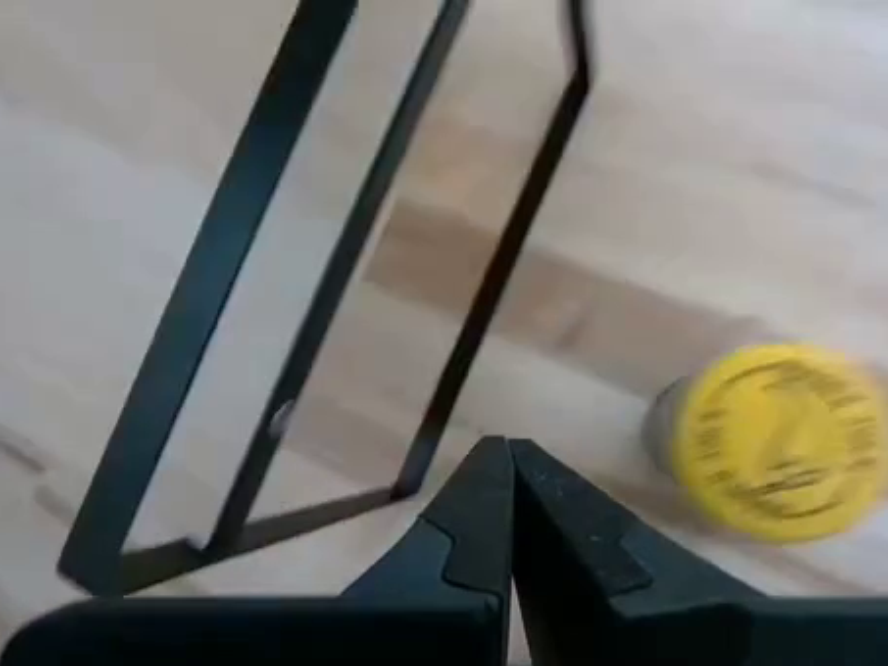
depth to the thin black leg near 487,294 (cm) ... 28
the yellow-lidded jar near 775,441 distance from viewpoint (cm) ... 15
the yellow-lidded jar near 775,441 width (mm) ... 53
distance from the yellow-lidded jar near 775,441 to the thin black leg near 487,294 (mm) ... 154
